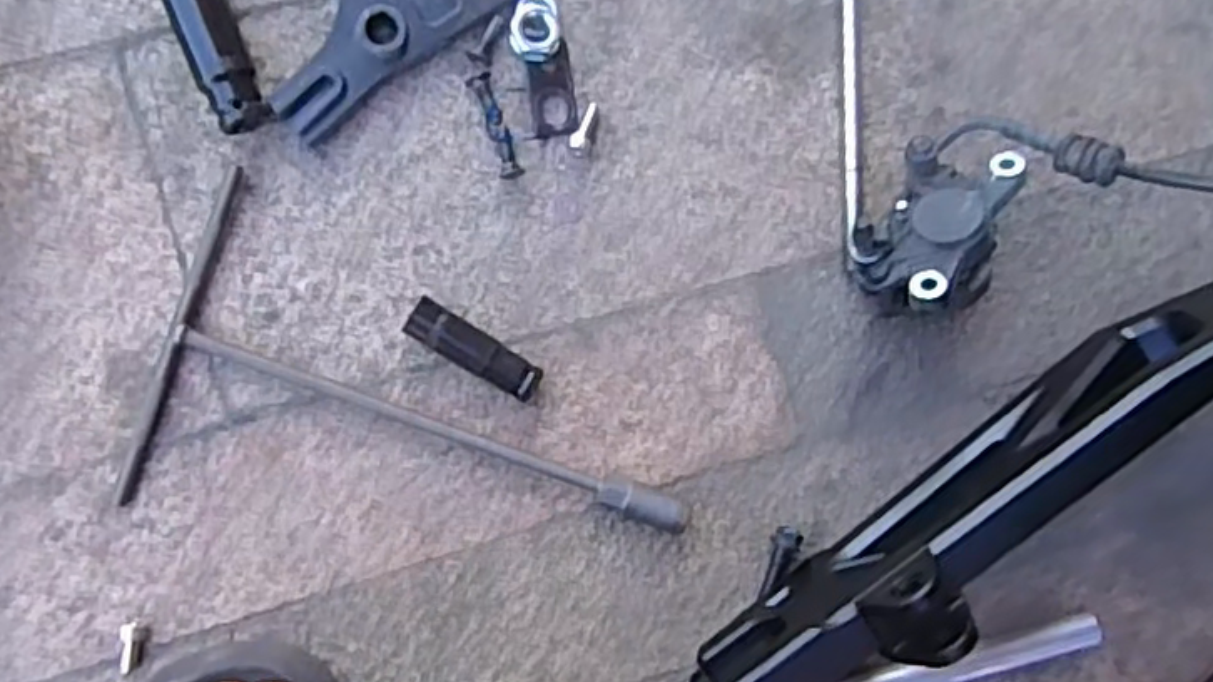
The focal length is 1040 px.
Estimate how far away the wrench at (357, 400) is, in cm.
54.6
